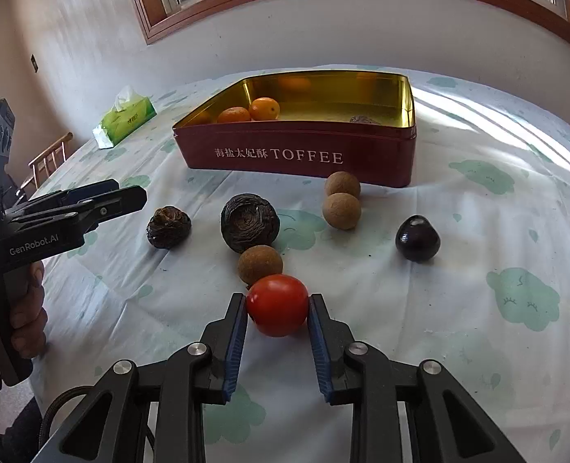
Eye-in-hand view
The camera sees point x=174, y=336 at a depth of 13.2 centimeters.
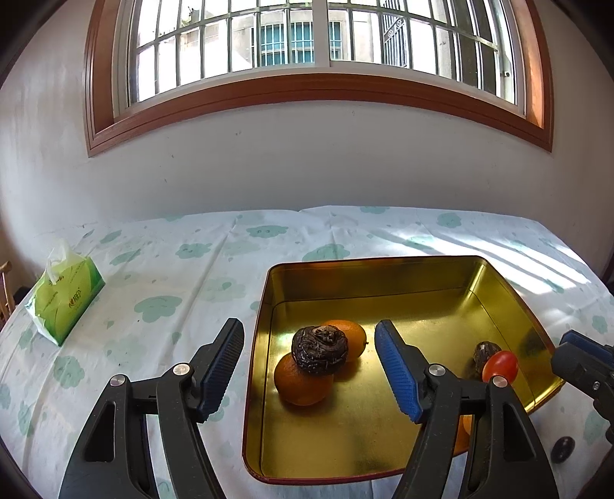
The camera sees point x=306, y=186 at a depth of 54.8 centimeters.
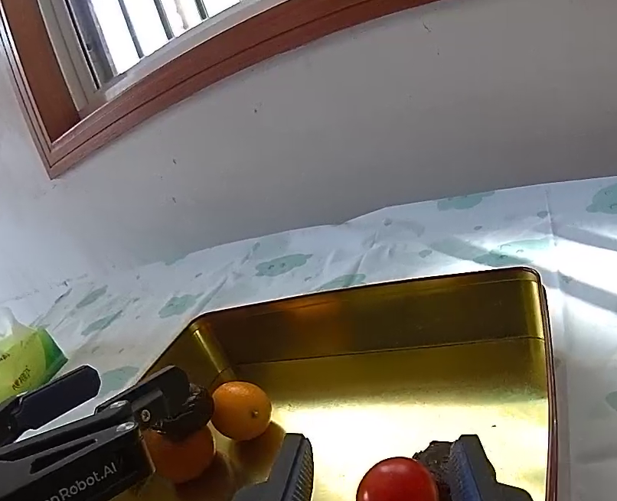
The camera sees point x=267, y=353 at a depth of 32.7 centimeters.
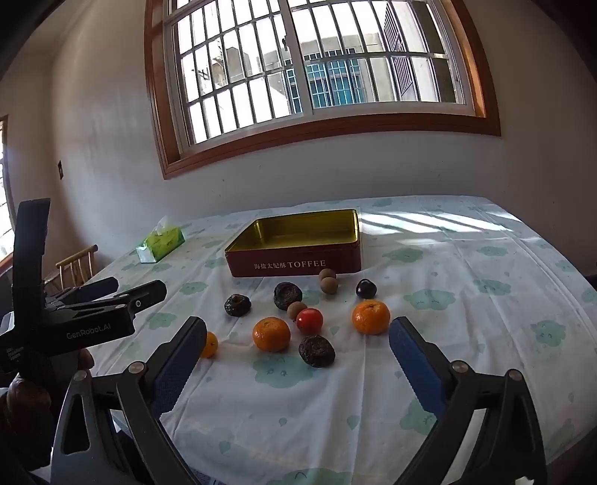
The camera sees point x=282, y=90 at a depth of 88.2 centimeters.
